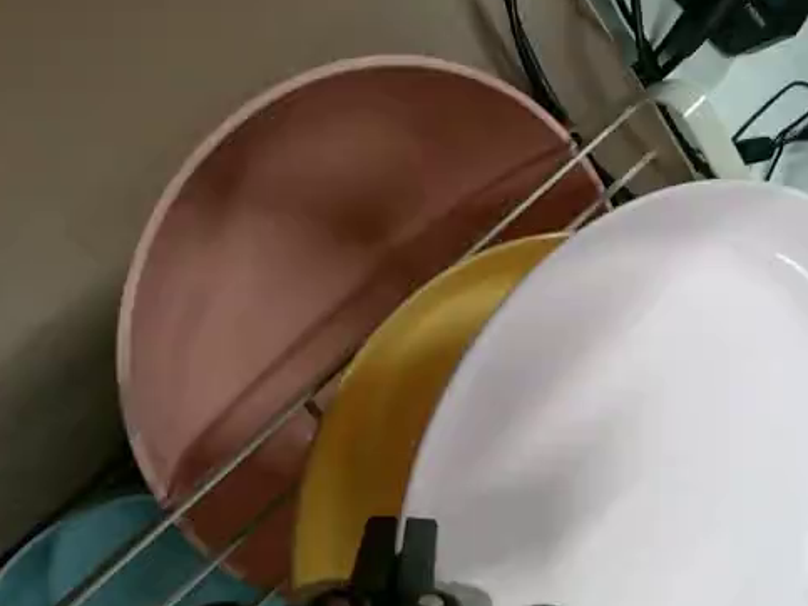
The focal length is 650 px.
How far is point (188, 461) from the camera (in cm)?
24.5
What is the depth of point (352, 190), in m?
0.295
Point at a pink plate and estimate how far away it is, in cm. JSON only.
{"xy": [686, 452], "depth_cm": 19.3}
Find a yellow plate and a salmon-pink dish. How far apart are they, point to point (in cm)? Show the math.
Yellow plate: pixel (387, 385), depth ≈ 18.9 cm
Salmon-pink dish: pixel (320, 251), depth ≈ 31.9 cm
Offset across the image ≈ 7.1 cm
Depth offset = 31.9 − 18.9 = 13.0 cm
Total distance = √(offset across the image² + depth offset²) = √(7.1² + 13.0²) = 14.8 cm
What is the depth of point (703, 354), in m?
0.190
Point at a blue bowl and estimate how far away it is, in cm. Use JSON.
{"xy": [87, 544], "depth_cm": 26.8}
